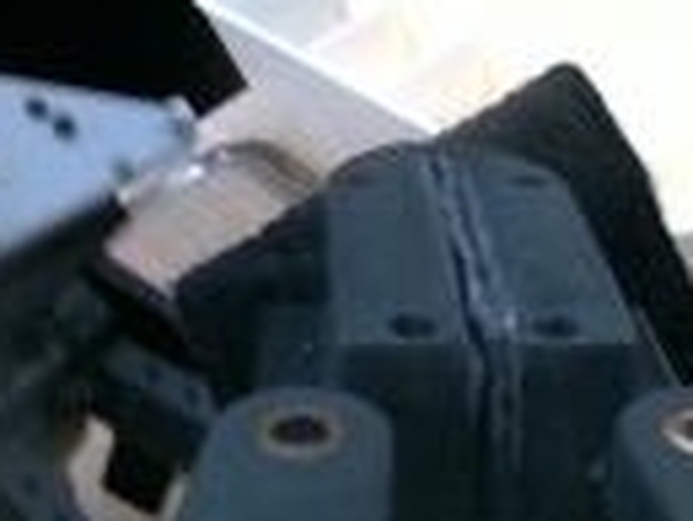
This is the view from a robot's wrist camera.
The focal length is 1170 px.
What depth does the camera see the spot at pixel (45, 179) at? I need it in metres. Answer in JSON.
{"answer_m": 0.213}
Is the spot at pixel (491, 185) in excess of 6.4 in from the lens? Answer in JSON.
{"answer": false}
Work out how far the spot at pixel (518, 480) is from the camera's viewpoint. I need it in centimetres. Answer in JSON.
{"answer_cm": 8.5}
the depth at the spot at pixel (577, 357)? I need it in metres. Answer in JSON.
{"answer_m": 0.084}
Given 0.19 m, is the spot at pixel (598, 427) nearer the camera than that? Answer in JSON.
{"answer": true}
